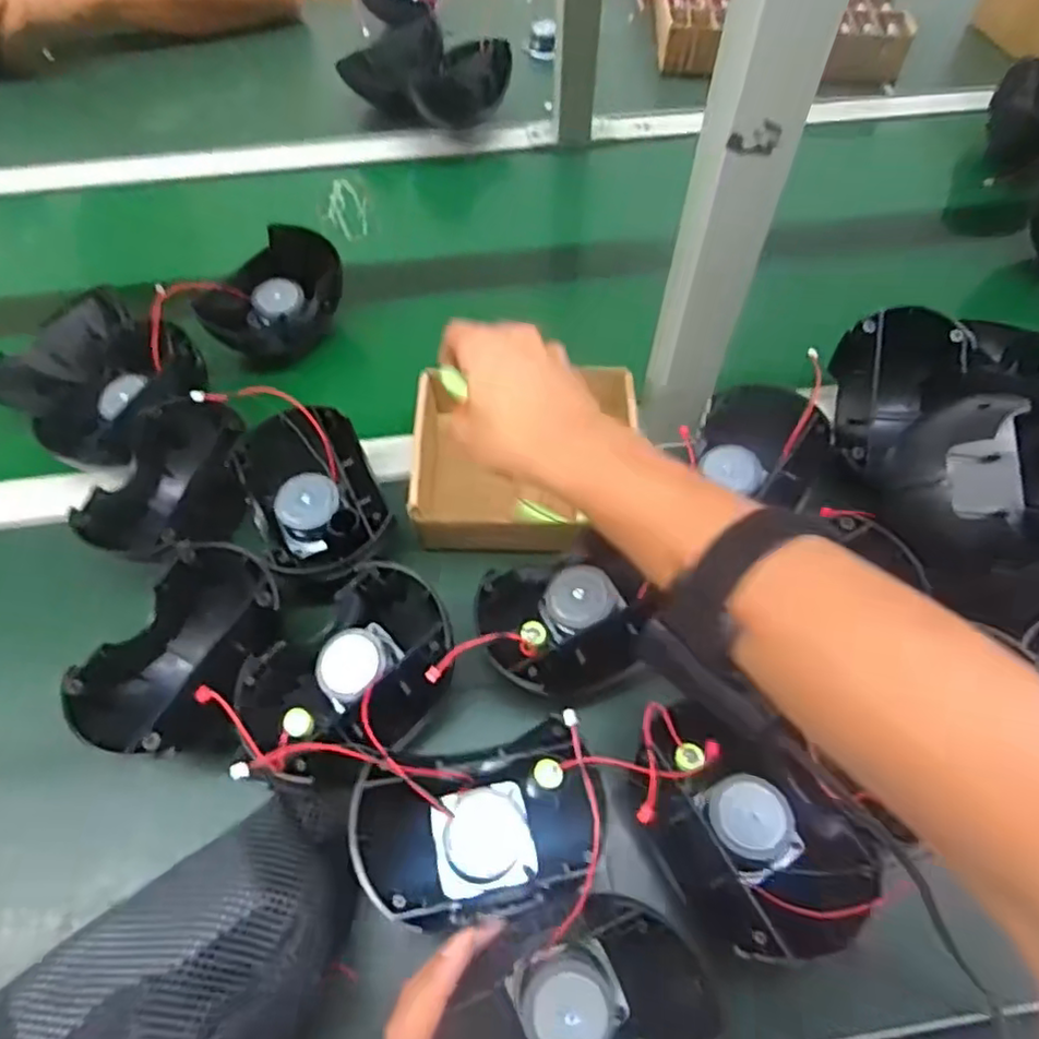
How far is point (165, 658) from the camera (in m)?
0.398
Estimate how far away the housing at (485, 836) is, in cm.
37.4
